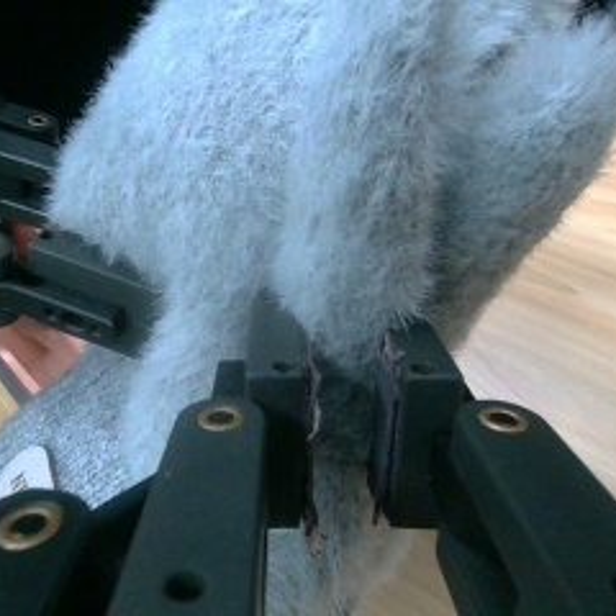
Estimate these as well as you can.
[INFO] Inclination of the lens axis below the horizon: 49°
